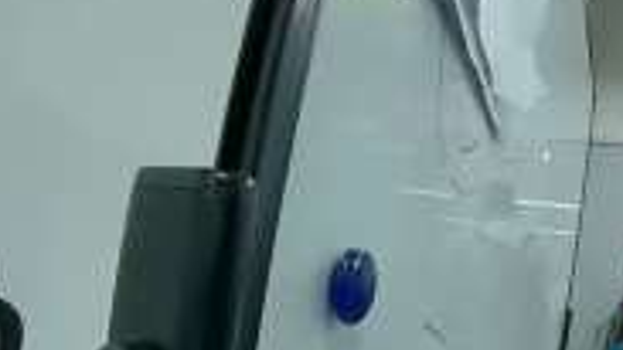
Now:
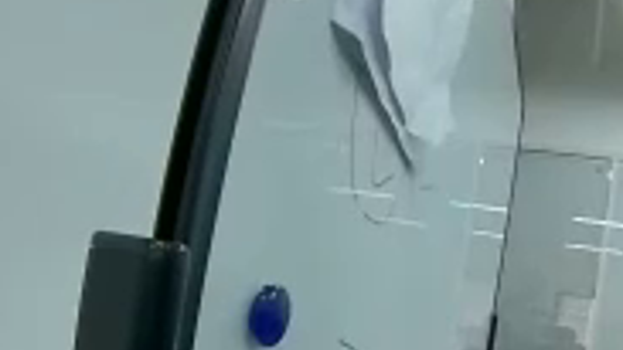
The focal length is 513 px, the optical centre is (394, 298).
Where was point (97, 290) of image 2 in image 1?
[139, 238]
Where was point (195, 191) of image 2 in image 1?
[266, 120]
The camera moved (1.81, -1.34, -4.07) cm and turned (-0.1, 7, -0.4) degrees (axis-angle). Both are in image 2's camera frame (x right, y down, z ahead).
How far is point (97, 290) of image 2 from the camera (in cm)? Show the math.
In image 1: (139, 238)
Lens distortion: too large to triangulate
Estimated depth: about 15.5 cm
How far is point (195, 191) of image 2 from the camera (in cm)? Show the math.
In image 1: (266, 120)
Lens distortion: too large to triangulate
Estimated depth: about 17.7 cm
